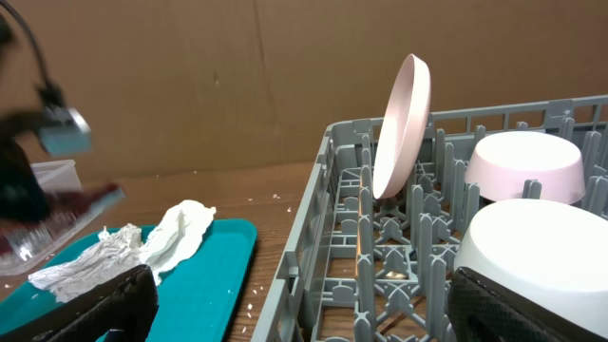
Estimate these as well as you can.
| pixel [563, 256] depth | 20.3 cm |
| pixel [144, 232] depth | 47.2 cm |
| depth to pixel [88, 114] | 67.9 cm |
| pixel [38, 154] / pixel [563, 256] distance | 101.1 cm |
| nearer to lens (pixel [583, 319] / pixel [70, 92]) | pixel [583, 319] |
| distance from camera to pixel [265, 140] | 64.5 cm |
